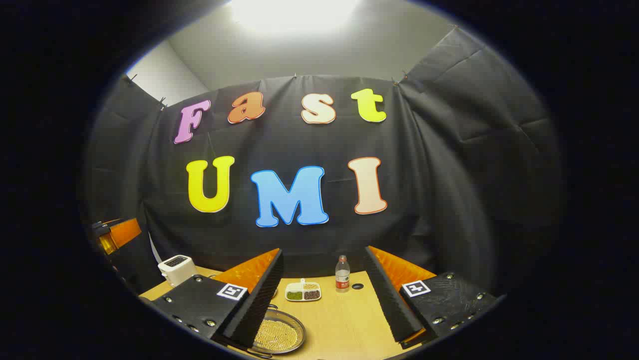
Q1. Can the camera see the divided tray right now? Reply YES or NO.
A1. YES.

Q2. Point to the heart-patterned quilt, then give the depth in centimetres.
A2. Heart-patterned quilt not visible.

Q3. What's the distance to pixel (296, 212) from the camera position?
A3. 70.0 centimetres.

